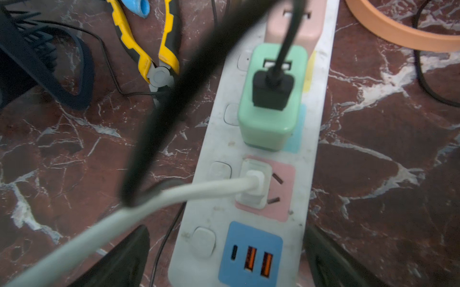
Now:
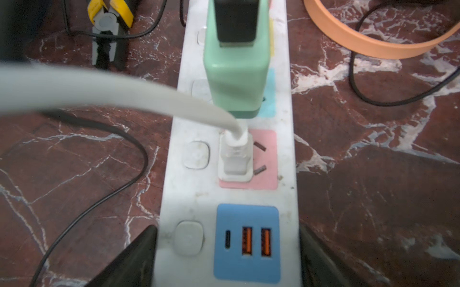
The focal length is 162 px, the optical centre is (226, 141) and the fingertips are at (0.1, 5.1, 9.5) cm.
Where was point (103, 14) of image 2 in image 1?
[155, 69]
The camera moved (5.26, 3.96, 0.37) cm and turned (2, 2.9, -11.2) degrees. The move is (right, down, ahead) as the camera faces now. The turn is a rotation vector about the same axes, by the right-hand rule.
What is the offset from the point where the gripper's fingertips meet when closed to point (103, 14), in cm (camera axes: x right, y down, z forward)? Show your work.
Match in image 1: (155, 69)
Lens distortion: small
With the camera's turn undone = (155, 69) rotated by (-2, -2.9, 11.2) degrees = (161, 61)
Disparity in x = 161 - 103 = 58 px
Pixels from centre = 161 - 226 = -65 px
Depth = (focal length · move right - pixels from centre · move ahead) / disparity = (162 · 5.26 - (-65) · 0.37) / 58 = (852.12 - (-24.05)) / 58 = 876.17 / 58 = 15.1 cm
Right of the camera ≈ -11.5 cm
Down from the camera ≈ -11.1 cm
From the fingertips = (right, down, depth) - fingertips = (-11.5, -11.1, 15.1) - (0.1, 5.1, 9.5) = (-11.6, -16.2, 5.6) cm
Would the fingertips close on that exact spot? no
